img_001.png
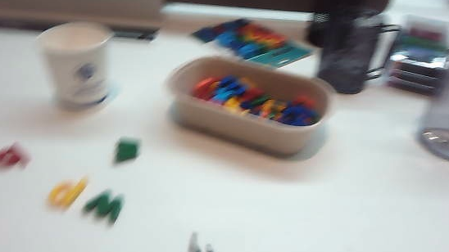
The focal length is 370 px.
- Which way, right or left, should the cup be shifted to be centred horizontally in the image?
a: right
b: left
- a: right
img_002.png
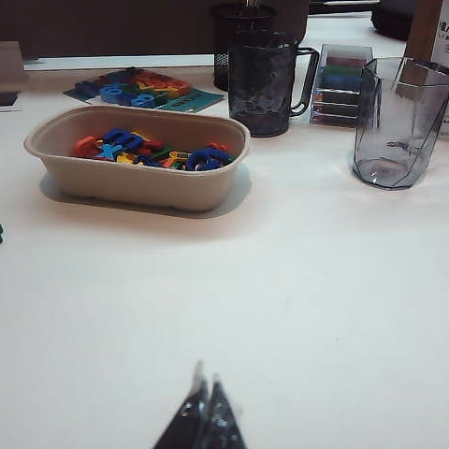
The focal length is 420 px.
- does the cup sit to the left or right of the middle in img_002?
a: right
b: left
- a: right
